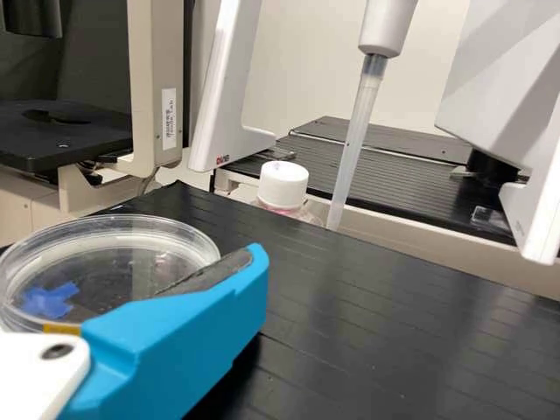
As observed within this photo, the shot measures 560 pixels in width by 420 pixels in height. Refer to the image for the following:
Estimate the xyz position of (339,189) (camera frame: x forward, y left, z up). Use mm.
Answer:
(303, -46, 15)

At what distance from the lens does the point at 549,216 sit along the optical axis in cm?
24.7

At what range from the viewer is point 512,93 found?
339 millimetres

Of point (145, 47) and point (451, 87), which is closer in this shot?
point (145, 47)

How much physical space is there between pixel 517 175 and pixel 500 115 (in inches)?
3.49

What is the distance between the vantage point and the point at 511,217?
28.9 cm

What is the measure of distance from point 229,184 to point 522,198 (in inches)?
9.01

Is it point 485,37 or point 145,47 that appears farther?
point 485,37

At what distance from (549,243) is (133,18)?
1.012ft

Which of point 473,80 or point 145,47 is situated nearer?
point 145,47

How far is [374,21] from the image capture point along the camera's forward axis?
0.876ft

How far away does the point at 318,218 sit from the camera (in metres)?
0.323

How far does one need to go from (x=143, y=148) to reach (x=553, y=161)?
0.282m

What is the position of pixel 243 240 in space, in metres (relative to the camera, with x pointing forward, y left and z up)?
(0.247, 0.023, -0.019)

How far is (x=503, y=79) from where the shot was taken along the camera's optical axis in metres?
0.359

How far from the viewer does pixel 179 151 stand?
0.334m

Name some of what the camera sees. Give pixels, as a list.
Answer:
- clear petri dish [150,248]

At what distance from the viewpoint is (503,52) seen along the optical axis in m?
0.368
